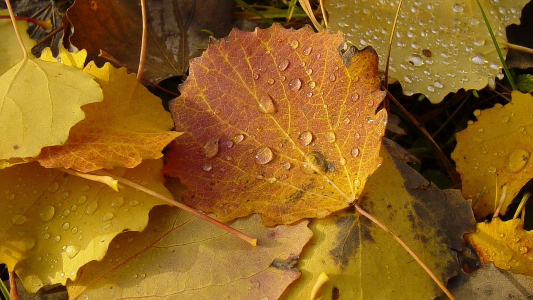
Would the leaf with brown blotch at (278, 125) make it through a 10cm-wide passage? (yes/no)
yes
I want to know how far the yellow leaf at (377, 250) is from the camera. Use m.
0.125m
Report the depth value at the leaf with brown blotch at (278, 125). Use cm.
12.7cm
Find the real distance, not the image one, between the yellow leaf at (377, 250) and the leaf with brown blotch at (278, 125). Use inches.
1.4in
